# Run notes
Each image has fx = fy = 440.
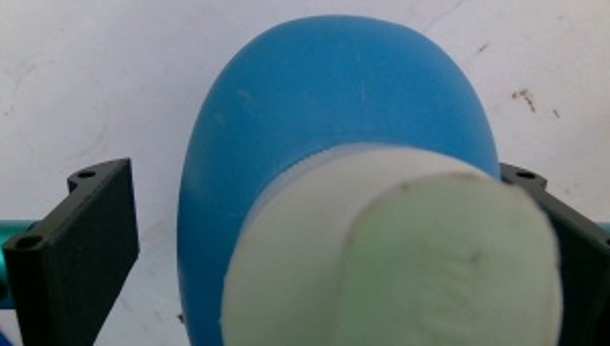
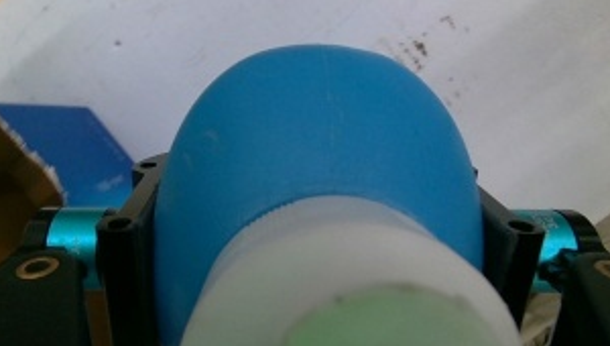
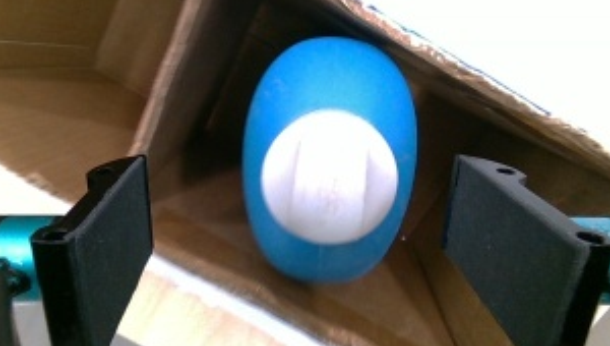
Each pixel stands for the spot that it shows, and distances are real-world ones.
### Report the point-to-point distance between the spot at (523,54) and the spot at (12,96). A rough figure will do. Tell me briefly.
Roughly 11 inches in a straight line.

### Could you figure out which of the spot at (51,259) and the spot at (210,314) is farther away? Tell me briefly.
Probably the spot at (210,314).

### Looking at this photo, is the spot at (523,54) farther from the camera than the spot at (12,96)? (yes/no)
yes

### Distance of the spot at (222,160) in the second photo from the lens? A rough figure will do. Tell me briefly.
Close to 3 inches.

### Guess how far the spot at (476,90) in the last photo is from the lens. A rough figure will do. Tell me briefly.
5 inches, roughly.

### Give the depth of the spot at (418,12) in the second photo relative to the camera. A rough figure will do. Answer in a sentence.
It's roughly 16 inches from the lens.

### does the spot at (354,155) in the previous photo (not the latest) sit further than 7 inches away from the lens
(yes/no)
no

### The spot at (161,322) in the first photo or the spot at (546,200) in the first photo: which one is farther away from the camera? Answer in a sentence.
The spot at (161,322) in the first photo is further.

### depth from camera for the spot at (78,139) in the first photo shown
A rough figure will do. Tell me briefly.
Estimated at 9 inches.

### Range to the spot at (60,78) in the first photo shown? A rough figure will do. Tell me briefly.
Somewhere near 8 inches.

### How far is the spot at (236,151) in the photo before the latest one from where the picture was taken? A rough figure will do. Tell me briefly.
3 inches.

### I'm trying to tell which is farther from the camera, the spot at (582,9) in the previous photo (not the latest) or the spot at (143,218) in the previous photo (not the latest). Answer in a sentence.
The spot at (582,9) in the previous photo (not the latest) is deeper.

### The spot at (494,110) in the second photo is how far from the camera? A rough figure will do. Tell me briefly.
Approximately 16 inches.

